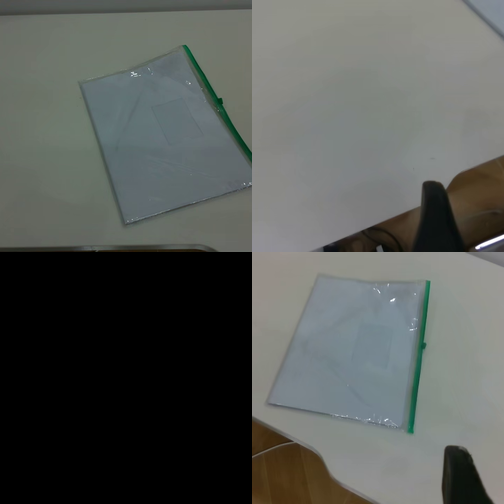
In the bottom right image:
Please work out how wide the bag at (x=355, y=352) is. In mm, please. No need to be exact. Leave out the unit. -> 232
